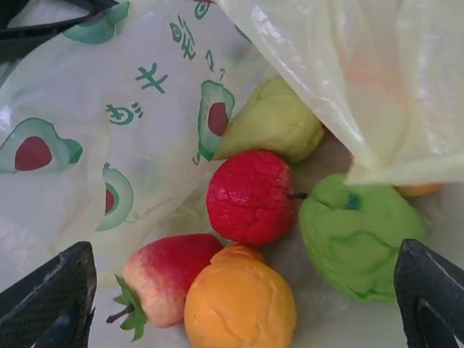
Tell me, which is farther from the gripper's fingertips: the orange fruit seen at (x=239, y=304) or the green fruit seen at (x=275, y=122)?
Answer:
The green fruit
Is 0.07 m of forward travel enough to carry the fingertips beyond the point where they line up with the red fruit seen at (x=250, y=208)?
Answer:
No
Against the orange fruit seen at (x=239, y=304), is the red fruit seen at (x=250, y=208) down or up in the picture?
Answer:
Up
